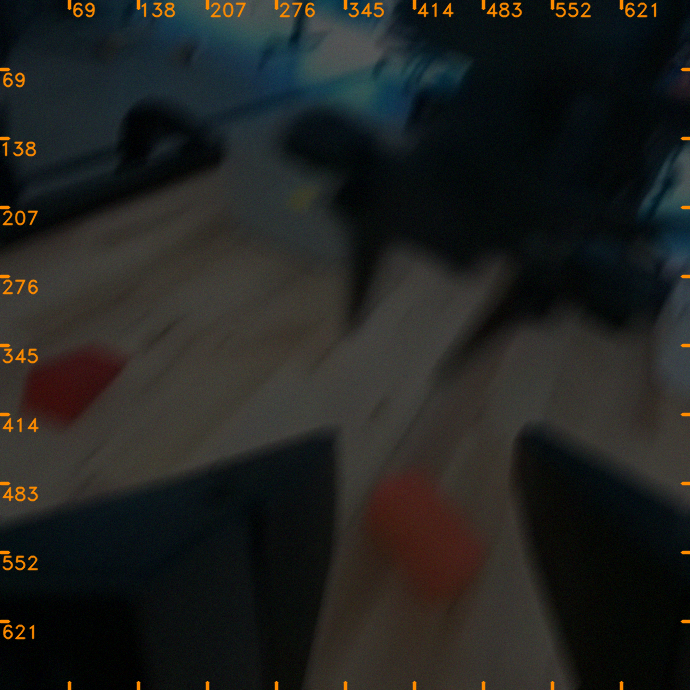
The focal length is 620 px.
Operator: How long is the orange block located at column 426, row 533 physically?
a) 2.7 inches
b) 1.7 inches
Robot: a)
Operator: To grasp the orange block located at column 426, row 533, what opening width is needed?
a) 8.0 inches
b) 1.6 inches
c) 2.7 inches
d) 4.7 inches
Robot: b)
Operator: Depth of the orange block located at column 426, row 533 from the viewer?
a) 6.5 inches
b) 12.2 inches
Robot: b)
